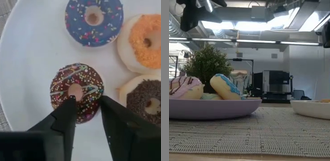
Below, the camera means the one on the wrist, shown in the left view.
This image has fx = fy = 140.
In the wrist camera's image, what's the vertical gap between the blue donut at pixel 94,18 and the gripper's pointing direction? Up: 6.2cm.
After going 4cm forward, am I still short of the white plate at pixel 23,67? No.
How far ahead along the tool axis is the blue donut at pixel 94,18 from the TCP? 2.9cm.
Horizontal and vertical move so the jaws point at the white plate at pixel 23,67? Left: 5.8cm, up: 2.2cm.
The blue donut at pixel 94,18 sideways from the fingers: how far? Right: 0.4cm.
The sprinkled chocolate donut at pixel 76,91: lateral and vertical shift needed to align the TCP? Left: 1.0cm, up: 1.1cm.
